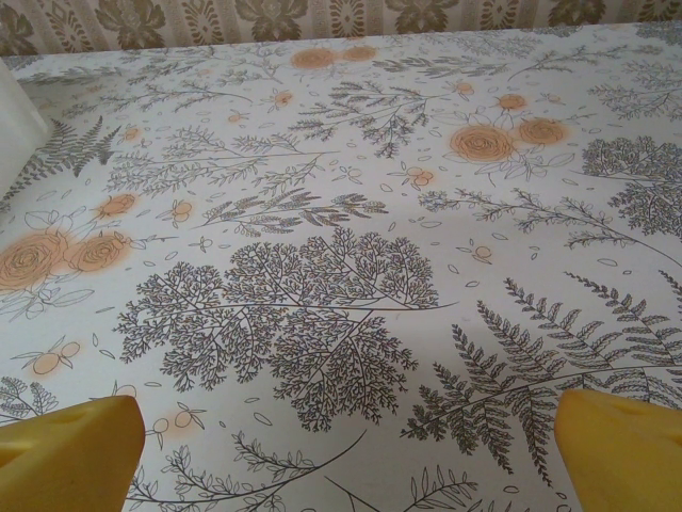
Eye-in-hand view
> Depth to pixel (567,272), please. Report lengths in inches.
7.9
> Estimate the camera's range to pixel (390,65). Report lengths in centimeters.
34.6
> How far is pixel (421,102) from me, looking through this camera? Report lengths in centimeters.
30.7
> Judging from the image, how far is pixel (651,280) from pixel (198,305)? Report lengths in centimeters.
21.7
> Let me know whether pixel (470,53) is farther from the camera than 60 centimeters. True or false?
false
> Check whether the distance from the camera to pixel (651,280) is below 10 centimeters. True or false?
false
